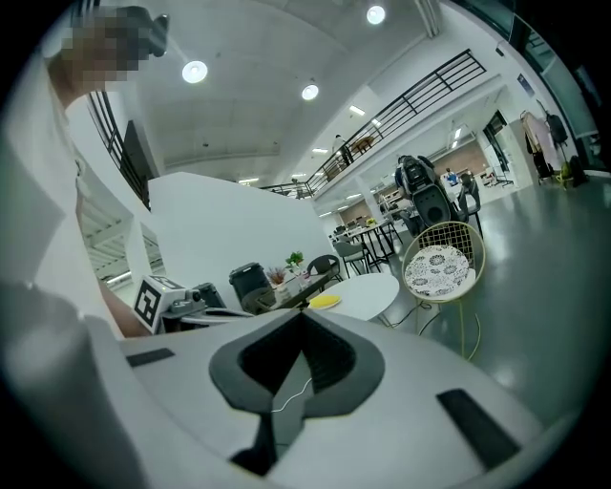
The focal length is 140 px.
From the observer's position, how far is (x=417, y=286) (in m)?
0.72

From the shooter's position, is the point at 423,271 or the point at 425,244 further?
the point at 425,244

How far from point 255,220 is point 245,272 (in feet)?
4.68

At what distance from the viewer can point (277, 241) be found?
3.37 meters

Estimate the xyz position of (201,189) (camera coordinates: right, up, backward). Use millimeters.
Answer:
(-2314, 1162, -2752)

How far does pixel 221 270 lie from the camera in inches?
100.53

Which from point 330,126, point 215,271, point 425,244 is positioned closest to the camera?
point 425,244

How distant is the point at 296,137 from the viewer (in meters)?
5.53

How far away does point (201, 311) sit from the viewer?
191 mm

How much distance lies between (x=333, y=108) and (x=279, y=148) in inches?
126.11

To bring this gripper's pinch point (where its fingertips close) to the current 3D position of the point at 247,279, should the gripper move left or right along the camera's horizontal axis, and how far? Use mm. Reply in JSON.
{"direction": "left", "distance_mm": 925}

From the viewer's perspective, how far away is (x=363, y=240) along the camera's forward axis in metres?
2.79

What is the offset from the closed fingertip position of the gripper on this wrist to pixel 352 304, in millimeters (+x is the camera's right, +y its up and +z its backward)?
(230, -240, -514)

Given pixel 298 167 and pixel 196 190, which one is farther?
pixel 298 167

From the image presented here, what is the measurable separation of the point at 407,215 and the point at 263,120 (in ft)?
19.48

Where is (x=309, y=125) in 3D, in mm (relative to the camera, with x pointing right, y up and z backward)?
(208, 4653, -4900)

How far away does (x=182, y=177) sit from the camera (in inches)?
100.99

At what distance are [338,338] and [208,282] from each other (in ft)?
9.95

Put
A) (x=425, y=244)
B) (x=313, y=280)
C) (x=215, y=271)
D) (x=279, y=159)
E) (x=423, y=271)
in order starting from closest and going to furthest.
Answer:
(x=423, y=271)
(x=425, y=244)
(x=313, y=280)
(x=215, y=271)
(x=279, y=159)

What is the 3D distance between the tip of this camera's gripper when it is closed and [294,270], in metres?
1.26

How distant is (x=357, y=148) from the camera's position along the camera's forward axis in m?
4.59

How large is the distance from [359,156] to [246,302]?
5520 mm

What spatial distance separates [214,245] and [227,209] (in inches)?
34.34

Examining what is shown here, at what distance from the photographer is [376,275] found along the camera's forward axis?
2.616 feet

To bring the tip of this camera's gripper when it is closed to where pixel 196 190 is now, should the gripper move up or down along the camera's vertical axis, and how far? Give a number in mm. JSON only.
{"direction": "up", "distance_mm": 1178}

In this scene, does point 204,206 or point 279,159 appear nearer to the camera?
point 204,206

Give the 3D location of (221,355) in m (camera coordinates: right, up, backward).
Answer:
(-0.032, -0.044, -0.042)
